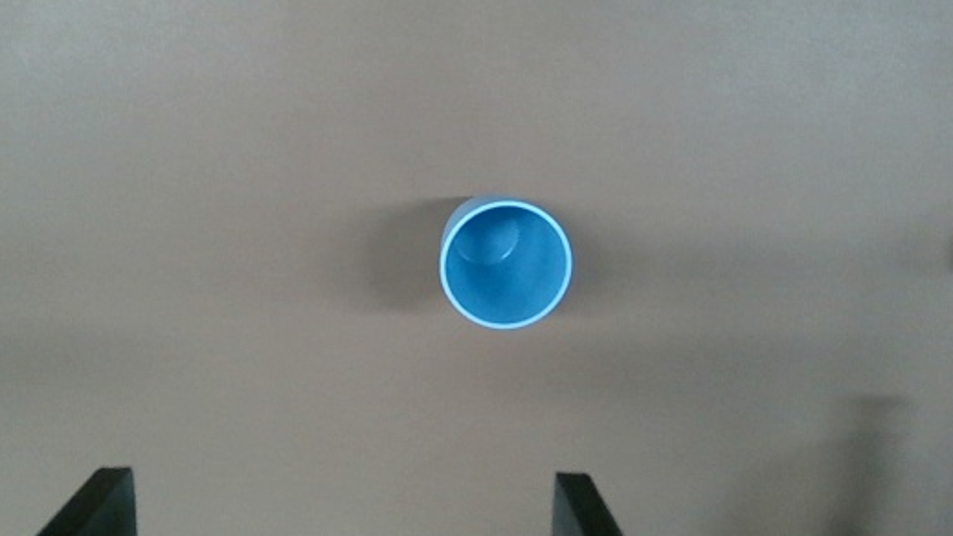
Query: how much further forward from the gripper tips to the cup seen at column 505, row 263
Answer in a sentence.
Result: Only counting the approach direction, the cup seen at column 505, row 263 is forward of the fingertip plane by 35.0 cm.
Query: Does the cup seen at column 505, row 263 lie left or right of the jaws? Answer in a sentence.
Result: Measured against the claw, the cup seen at column 505, row 263 lies right.
